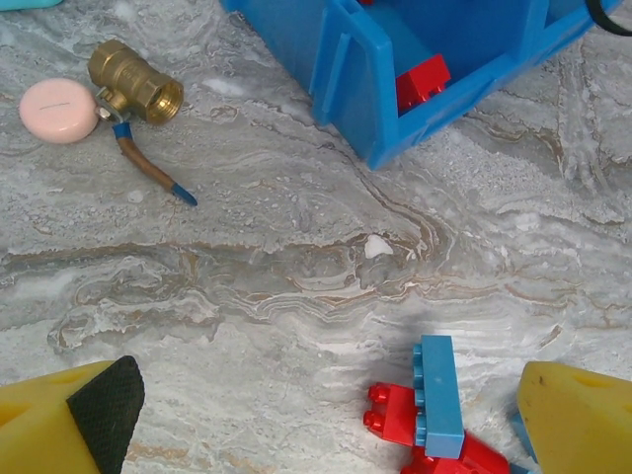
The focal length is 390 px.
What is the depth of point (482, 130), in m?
0.341
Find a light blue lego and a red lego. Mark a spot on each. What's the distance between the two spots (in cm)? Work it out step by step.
Light blue lego: at (439, 420), depth: about 21.0 cm
Red lego: at (391, 417), depth: about 22.8 cm
Gap in the image plane: about 2.4 cm
Depth gap = 22.8 - 21.0 = 1.8 cm
Total distance = sqrt(gap in the image plane^2 + depth gap^2) = sqrt(2.4^2 + 1.8^2) = 3.0 cm
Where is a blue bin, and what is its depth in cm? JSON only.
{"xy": [346, 49], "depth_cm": 23.0}
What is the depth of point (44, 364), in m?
0.237
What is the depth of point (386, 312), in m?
0.279
